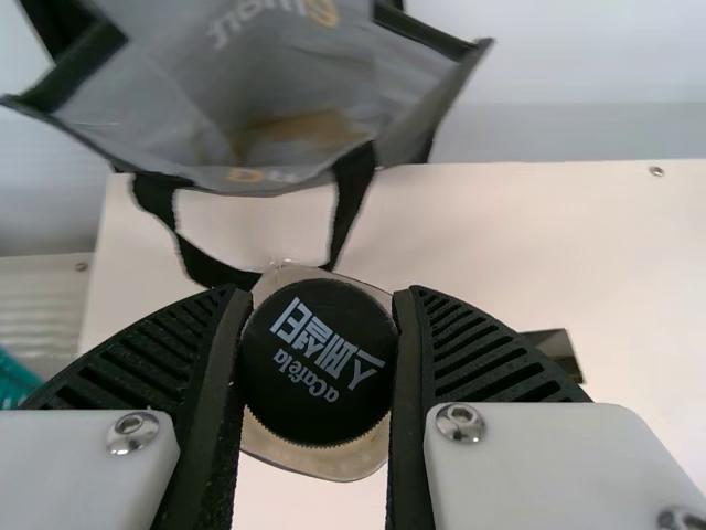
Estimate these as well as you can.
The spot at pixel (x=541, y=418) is 286 mm above the tabletop.
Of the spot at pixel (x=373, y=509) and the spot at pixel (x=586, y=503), the spot at pixel (x=373, y=509) is lower.
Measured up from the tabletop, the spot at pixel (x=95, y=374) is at 266 mm.
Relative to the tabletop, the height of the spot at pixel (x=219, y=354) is 262 mm.
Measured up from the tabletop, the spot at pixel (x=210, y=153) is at 25 mm.
